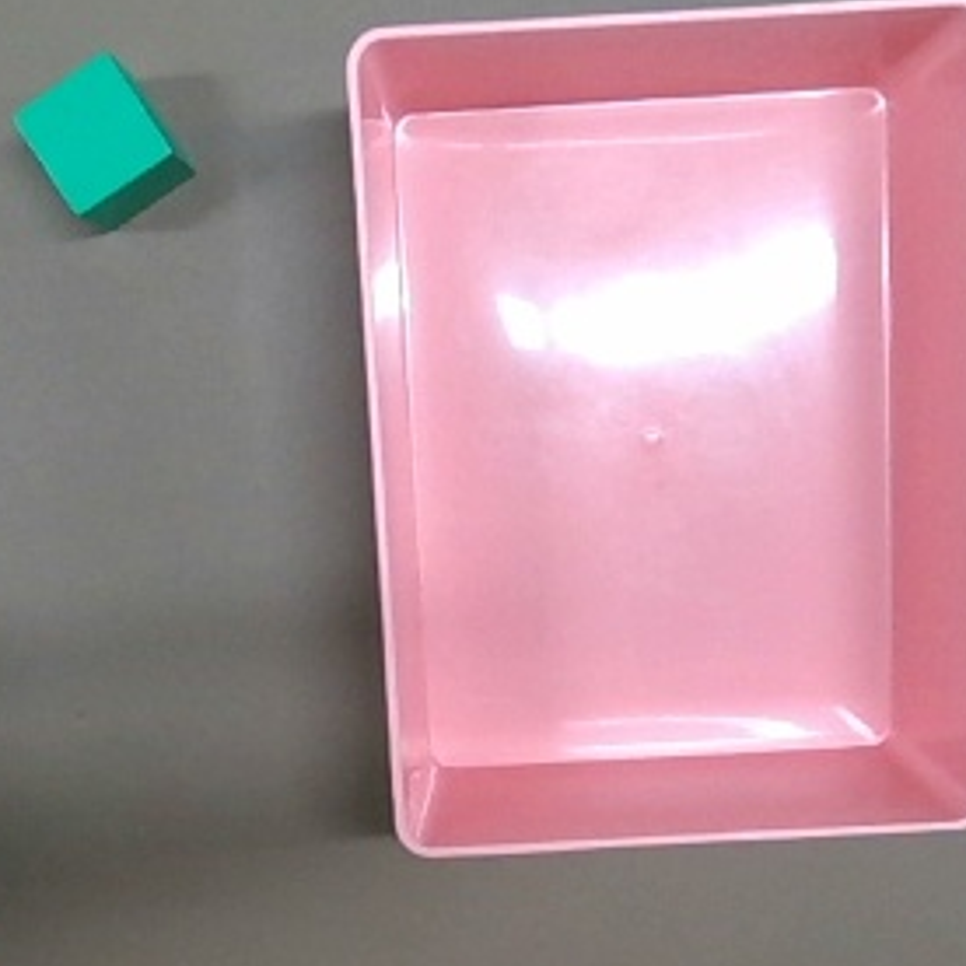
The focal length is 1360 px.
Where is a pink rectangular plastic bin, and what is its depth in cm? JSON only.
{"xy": [677, 253], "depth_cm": 60.5}
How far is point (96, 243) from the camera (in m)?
0.607
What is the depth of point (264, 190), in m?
0.602
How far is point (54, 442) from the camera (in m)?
0.622
